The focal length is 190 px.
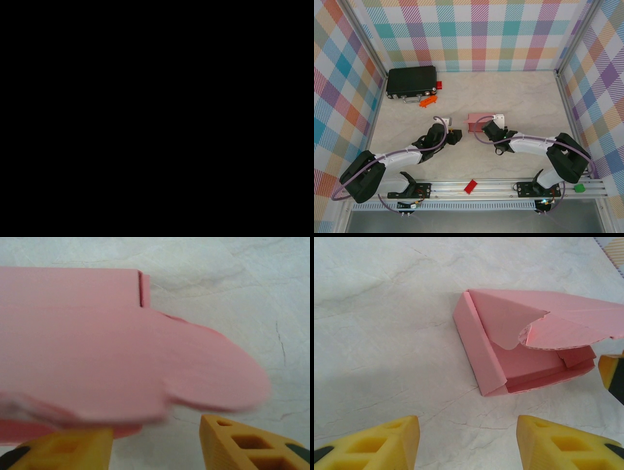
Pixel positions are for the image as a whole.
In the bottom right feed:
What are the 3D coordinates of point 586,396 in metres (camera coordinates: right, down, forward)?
(0.166, 0.058, 0.259)

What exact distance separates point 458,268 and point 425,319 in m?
0.108

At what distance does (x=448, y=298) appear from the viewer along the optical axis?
0.236 m

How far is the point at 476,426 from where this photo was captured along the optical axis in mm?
179

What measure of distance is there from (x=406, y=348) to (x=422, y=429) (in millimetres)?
77

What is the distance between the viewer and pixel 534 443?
0.234 feet

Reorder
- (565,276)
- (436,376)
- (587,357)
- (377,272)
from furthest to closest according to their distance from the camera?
(565,276)
(587,357)
(377,272)
(436,376)

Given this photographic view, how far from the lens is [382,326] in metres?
0.186

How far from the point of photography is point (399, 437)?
6.9 centimetres

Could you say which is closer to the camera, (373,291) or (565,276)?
(373,291)

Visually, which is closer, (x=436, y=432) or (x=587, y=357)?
(x=436, y=432)

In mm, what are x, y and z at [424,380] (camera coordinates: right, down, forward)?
(-39, 25, 179)

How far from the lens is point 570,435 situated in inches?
2.77

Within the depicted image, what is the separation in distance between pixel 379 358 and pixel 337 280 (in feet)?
0.309

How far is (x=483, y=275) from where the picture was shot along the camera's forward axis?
0.935 ft

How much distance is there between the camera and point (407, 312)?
204mm

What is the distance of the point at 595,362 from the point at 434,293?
0.271m
